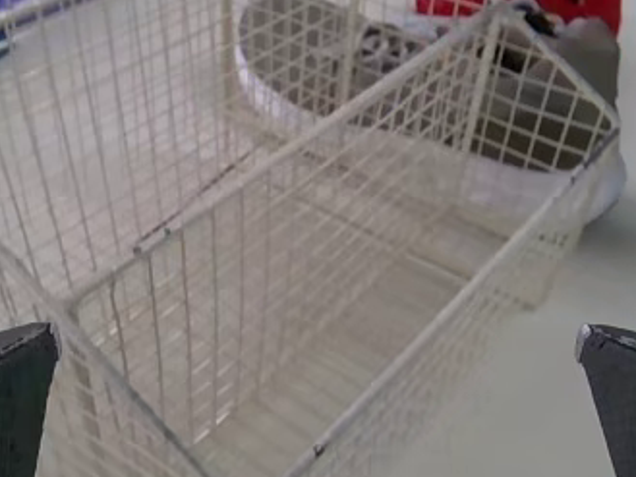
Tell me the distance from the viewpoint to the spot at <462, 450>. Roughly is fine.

34 centimetres

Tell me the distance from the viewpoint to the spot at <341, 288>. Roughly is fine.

41 centimetres

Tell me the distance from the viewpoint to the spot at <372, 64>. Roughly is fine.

42 centimetres

